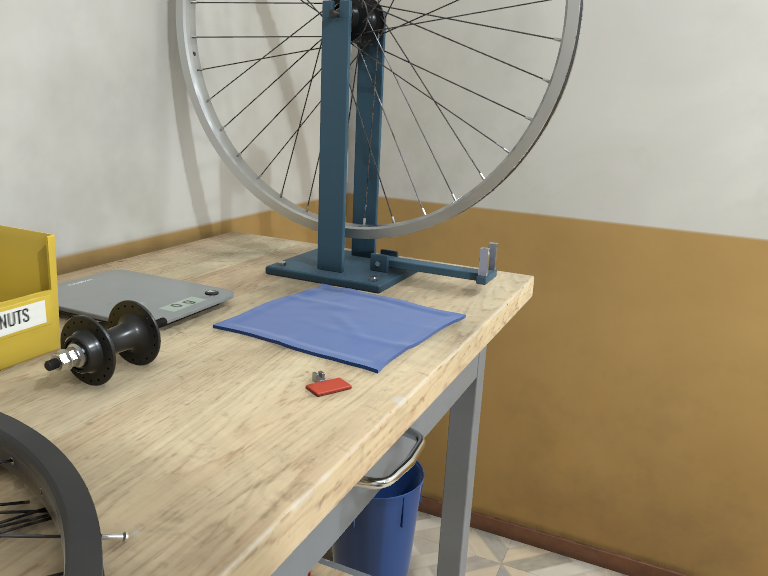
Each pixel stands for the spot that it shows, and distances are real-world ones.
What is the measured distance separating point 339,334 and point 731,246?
106.0 cm

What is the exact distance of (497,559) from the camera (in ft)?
5.80

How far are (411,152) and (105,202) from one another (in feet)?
2.81

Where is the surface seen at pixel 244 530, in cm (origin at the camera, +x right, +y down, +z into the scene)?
(-9.1, 15.8, 43.7)

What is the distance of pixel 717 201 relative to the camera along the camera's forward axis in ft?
4.76

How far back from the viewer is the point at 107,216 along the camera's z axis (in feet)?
3.55

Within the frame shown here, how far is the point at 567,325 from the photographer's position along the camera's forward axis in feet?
5.43

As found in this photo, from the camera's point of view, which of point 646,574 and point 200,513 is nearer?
point 200,513

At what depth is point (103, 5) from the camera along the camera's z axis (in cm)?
101.2

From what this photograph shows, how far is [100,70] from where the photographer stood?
3.364ft

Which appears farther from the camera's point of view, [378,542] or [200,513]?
[378,542]

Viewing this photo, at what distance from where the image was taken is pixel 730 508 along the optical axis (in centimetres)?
159.0

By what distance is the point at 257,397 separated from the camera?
2.062ft

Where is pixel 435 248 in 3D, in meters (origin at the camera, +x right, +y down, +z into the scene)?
(0.135, -0.103, 1.755)

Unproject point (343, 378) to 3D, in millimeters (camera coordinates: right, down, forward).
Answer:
(-41, 92, 680)

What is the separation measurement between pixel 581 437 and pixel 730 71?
913 mm

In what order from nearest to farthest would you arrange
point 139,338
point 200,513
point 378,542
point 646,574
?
1. point 200,513
2. point 139,338
3. point 378,542
4. point 646,574

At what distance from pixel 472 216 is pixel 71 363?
1.23m

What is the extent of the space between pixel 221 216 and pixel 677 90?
3.279 feet

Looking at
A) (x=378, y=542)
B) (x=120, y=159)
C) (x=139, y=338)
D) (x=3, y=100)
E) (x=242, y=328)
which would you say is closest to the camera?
(x=139, y=338)

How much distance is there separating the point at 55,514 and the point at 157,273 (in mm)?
663

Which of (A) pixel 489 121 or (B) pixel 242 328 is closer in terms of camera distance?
(B) pixel 242 328

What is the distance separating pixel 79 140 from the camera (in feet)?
3.31
